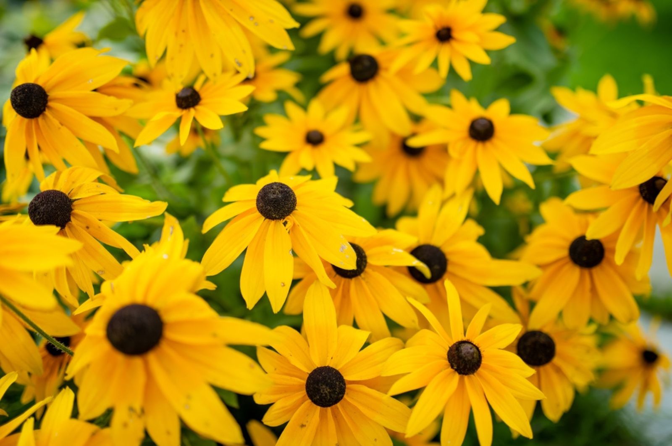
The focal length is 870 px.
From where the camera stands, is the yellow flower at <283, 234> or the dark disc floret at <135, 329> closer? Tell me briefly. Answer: Pretty sure it's the dark disc floret.
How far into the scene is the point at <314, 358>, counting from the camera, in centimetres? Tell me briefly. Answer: I'd estimate 33.0 centimeters.
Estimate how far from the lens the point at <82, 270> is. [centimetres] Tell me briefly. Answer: Roughly 33.4 centimeters.
